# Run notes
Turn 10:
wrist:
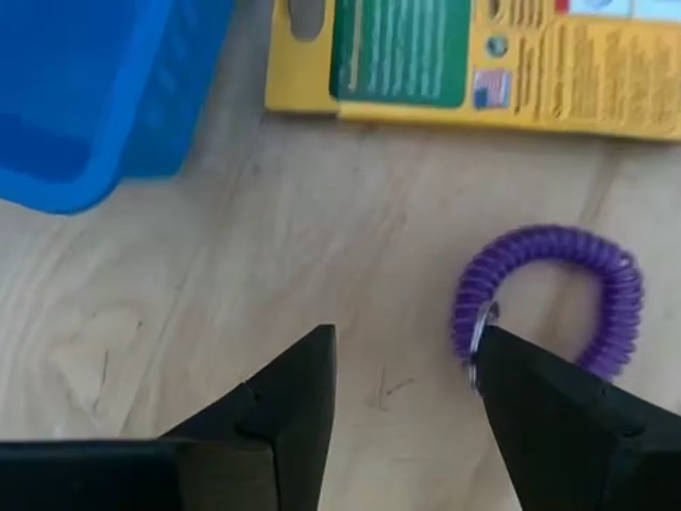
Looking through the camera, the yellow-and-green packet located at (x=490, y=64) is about 11cm away.
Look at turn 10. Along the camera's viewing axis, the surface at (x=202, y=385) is 12cm out.
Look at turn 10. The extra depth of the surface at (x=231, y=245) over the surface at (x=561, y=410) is 6cm.
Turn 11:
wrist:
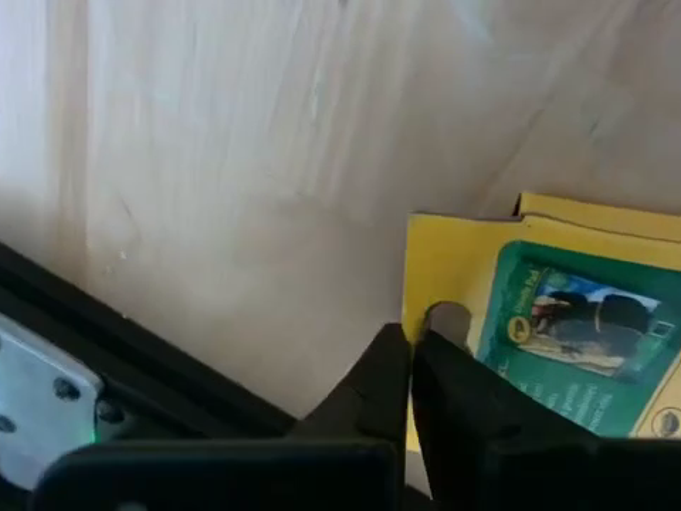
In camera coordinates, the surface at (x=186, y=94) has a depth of 11cm.
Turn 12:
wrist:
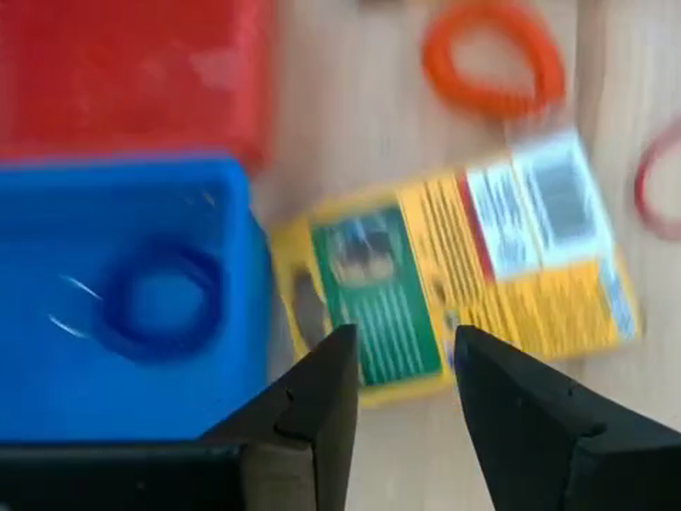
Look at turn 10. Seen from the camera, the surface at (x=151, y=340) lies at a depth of 12cm.
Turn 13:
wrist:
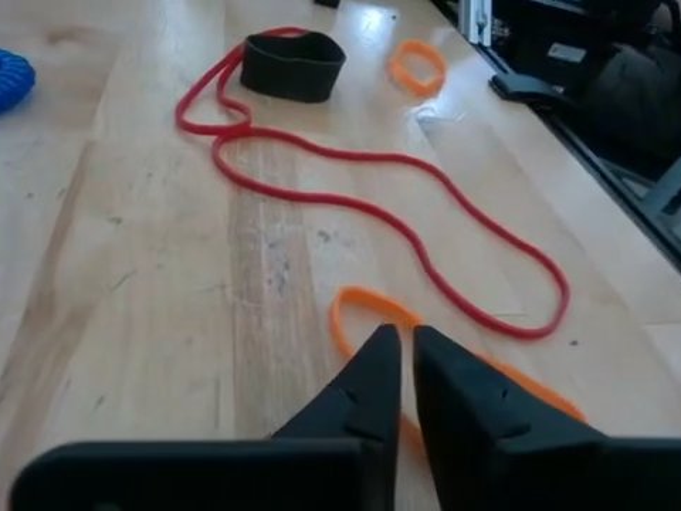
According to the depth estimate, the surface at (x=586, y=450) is 4cm from the camera.
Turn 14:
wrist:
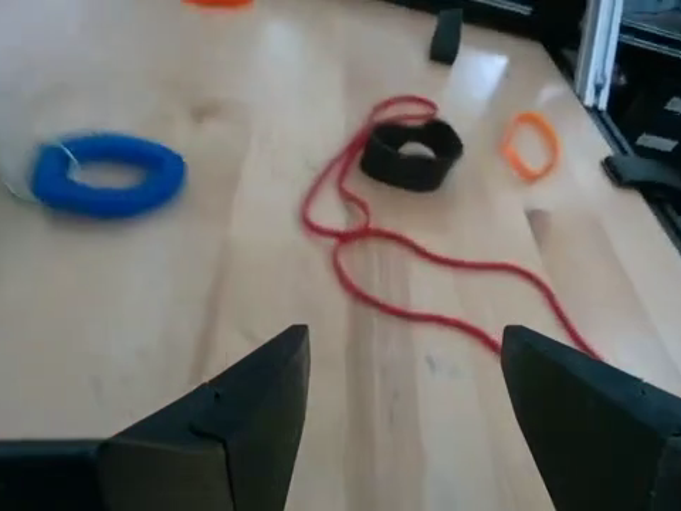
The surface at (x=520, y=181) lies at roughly 25cm from the camera.
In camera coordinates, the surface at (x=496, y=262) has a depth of 20cm.
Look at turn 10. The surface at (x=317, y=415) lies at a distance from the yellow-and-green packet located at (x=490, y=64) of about 9cm.
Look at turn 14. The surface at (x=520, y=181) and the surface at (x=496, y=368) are 13cm apart.
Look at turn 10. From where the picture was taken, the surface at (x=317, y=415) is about 8cm away.
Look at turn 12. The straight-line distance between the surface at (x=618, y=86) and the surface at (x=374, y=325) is 12cm.
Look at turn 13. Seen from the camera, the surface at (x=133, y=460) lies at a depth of 4cm.
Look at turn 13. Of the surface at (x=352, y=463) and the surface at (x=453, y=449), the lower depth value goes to the surface at (x=352, y=463).
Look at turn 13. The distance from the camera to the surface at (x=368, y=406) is 7cm.
